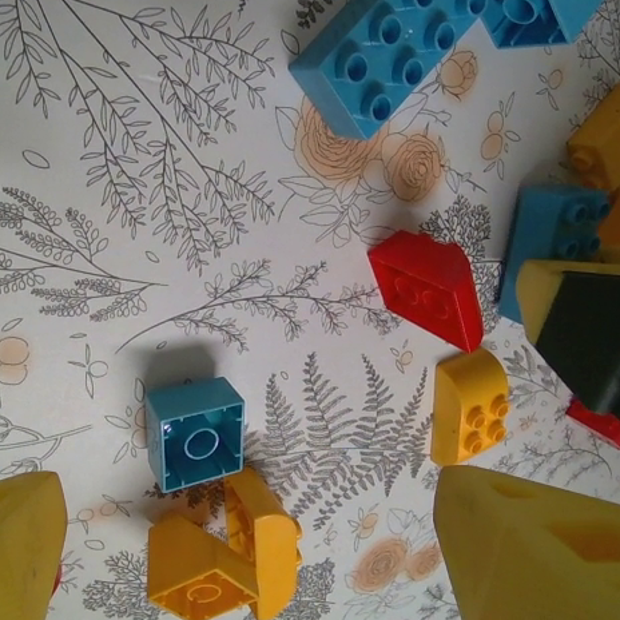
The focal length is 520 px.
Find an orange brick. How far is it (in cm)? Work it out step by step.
Pixel: (472, 404)
Edge pixels: (433, 405), (508, 409)
Apparent span = √((508 − 433)² + (409 − 405)²) = 75 px
Physical span ≈ 3.7 cm
Depth = focal length × physical span / apparent span = 520 × 3.7 / 75 = 25.7 cm
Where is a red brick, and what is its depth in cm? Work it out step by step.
Pixel: (426, 287)
Edge pixels: (369, 248), (480, 309)
Apparent span = √((480 − 369)² + (309 − 248)²) = 127 px
Physical span ≈ 5.0 cm
Depth = focal length × physical span / apparent span = 520 × 5.0 / 127 = 20.5 cm
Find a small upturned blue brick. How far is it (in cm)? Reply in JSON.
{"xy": [197, 430], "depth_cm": 18.4}
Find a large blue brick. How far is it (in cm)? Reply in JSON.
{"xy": [396, 48], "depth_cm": 16.6}
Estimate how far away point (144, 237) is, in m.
0.174
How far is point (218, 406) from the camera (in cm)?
18.2
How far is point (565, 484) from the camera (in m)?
0.373
